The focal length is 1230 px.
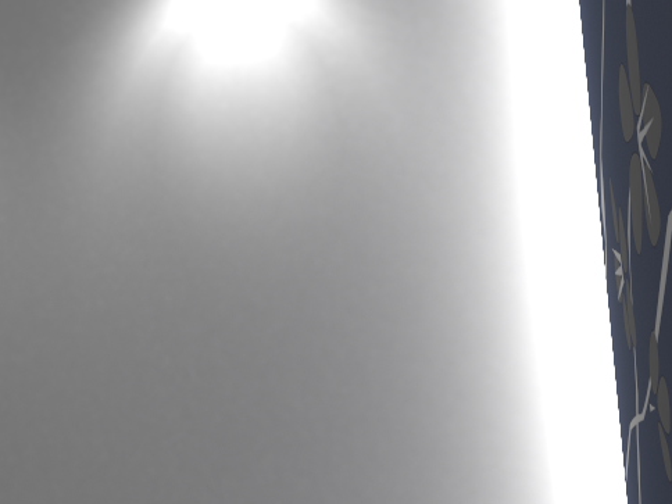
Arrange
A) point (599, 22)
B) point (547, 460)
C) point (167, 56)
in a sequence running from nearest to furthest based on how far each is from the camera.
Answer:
point (599, 22)
point (547, 460)
point (167, 56)

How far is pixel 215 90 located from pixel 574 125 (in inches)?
57.6

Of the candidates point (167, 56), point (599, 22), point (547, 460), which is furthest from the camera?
point (167, 56)

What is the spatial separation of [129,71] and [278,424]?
1.63 m

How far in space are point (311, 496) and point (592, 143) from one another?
179cm

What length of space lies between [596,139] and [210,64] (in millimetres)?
1650

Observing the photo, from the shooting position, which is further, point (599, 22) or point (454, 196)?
point (454, 196)

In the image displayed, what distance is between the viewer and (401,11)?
202 inches

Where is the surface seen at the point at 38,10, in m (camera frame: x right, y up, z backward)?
(-1.30, 1.05, -5.33)

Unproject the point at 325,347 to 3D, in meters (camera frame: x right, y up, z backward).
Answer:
(-0.04, -0.39, -5.04)

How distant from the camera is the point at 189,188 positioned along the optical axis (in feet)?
17.0

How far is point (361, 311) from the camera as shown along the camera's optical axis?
5.04 m

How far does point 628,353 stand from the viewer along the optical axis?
13.4 ft

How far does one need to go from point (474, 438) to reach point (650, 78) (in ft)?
7.18

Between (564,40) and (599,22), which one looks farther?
(564,40)

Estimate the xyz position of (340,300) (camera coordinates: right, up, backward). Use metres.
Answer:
(0.02, -0.20, -5.05)

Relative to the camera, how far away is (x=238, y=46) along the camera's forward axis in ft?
17.1

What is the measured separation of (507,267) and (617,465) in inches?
34.5

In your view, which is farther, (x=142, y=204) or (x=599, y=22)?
(x=142, y=204)

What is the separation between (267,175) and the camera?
16.8 feet

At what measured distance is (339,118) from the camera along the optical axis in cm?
512

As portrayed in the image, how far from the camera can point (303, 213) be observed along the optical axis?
16.7ft

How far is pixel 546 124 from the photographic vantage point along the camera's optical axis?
16.5 feet
